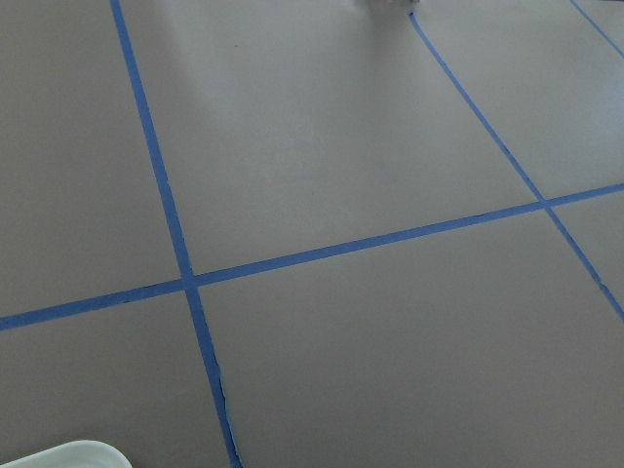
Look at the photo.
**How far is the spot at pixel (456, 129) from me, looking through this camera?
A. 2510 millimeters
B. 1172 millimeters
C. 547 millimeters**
C

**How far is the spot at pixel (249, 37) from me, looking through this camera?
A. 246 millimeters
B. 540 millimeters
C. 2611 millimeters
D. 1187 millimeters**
B

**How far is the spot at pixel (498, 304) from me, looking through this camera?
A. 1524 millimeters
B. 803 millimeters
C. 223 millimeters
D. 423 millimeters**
D

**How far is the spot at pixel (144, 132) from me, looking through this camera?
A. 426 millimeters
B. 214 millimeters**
A

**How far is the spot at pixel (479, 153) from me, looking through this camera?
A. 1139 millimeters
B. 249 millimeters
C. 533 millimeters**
C

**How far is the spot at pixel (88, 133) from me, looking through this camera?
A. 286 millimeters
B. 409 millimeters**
B

